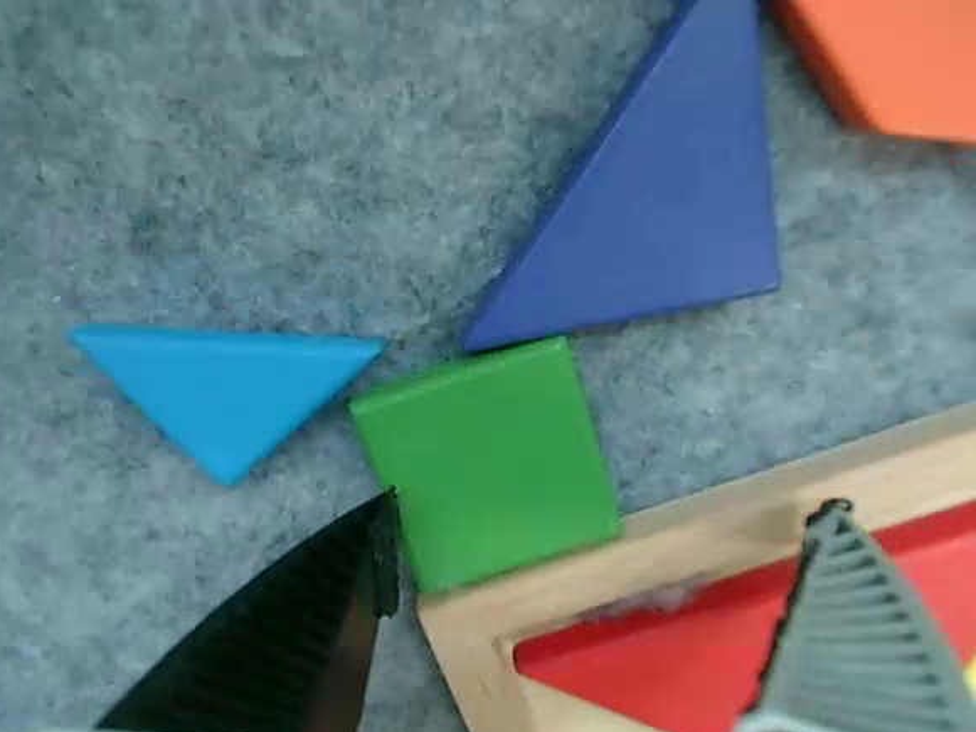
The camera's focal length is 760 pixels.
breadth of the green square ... 3.3 cm
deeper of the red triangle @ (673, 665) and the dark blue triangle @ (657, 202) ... the red triangle
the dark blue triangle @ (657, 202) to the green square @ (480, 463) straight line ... 4.7 cm
